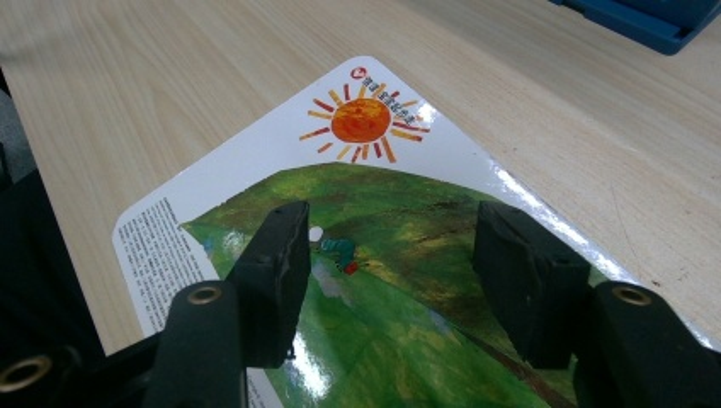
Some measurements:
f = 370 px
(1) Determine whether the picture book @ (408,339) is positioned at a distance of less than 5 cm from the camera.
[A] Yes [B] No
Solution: [B] No
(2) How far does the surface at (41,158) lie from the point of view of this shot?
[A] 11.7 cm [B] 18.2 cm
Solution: [B] 18.2 cm
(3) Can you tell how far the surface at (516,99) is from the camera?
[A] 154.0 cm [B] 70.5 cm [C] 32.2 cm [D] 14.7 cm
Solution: [D] 14.7 cm
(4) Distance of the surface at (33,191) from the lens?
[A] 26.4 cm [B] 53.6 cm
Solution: [A] 26.4 cm
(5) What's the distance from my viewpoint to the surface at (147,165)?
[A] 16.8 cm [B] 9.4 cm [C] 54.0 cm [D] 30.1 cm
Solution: [A] 16.8 cm
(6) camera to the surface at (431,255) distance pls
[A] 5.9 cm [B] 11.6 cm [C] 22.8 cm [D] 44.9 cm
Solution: [B] 11.6 cm
